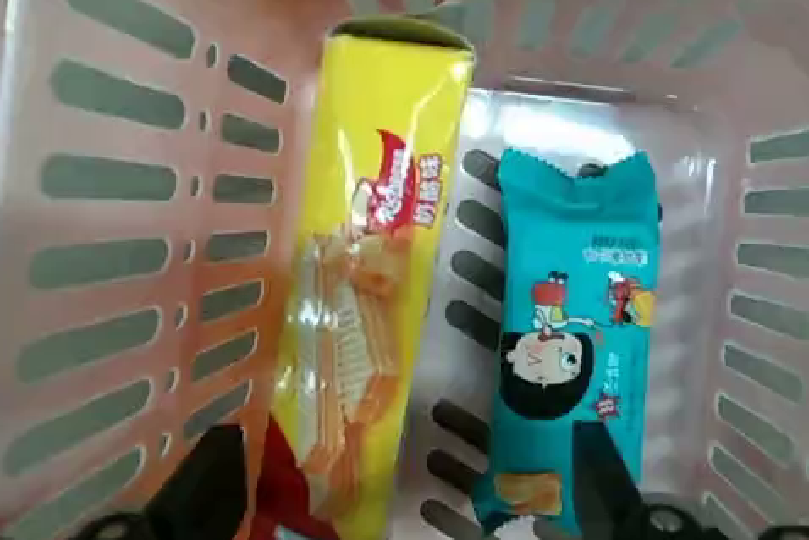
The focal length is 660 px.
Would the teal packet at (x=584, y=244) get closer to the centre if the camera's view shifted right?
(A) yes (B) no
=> A
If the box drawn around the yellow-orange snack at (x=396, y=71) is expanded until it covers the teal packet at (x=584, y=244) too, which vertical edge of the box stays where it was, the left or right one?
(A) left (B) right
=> A
